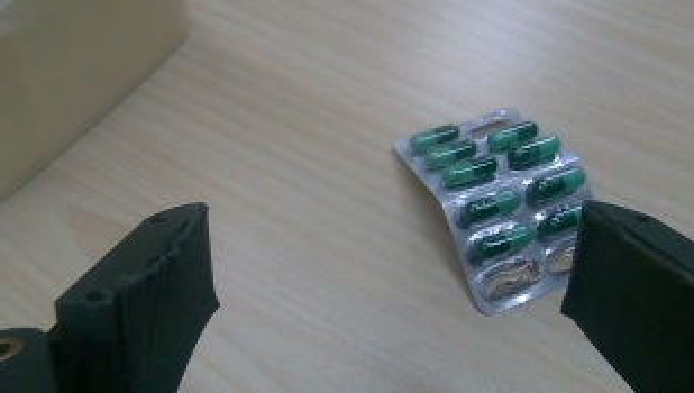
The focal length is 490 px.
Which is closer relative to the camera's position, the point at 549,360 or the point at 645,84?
the point at 549,360

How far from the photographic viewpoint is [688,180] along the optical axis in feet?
0.676

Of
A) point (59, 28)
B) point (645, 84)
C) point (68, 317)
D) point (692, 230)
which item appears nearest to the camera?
point (68, 317)

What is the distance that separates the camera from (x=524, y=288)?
17.2 centimetres

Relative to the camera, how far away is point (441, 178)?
0.175 meters

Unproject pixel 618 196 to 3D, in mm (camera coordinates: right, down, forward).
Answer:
(111, 0, 199)

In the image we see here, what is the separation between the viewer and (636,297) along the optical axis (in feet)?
0.263

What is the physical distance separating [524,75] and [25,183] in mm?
217

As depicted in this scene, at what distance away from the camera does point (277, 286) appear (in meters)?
0.168

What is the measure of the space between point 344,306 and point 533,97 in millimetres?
133

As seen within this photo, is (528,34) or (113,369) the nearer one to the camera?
(113,369)

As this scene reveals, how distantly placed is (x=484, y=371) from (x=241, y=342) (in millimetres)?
79

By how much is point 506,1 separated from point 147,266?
0.249m

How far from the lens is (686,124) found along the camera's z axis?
0.733ft

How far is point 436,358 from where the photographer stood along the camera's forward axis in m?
0.159

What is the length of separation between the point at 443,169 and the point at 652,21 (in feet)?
0.575

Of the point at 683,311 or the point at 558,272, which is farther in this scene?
the point at 558,272

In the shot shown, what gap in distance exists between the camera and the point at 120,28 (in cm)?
18.5

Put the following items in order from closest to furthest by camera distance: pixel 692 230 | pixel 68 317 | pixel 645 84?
pixel 68 317 < pixel 692 230 < pixel 645 84

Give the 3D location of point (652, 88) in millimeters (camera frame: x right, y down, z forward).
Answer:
(147, -52, 234)

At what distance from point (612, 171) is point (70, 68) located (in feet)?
0.708

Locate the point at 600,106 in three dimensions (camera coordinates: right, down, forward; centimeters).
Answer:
(11.7, -4.2, 22.5)

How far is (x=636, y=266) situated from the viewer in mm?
80
